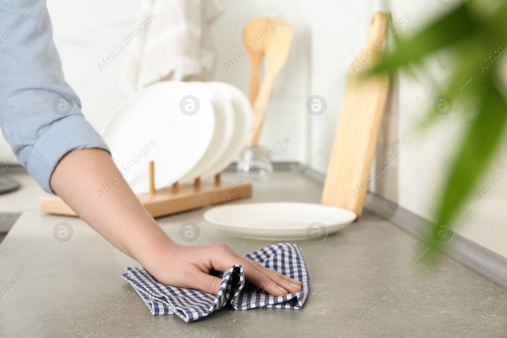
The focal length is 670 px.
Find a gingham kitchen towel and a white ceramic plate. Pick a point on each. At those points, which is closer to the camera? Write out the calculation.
Gingham kitchen towel: pixel (228, 287), depth: about 79.7 cm
White ceramic plate: pixel (280, 220), depth: about 112.5 cm
Comparison: 79.7 < 112.5
Answer: gingham kitchen towel
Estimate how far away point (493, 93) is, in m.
0.466
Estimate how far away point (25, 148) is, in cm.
84.5
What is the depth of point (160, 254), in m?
0.831
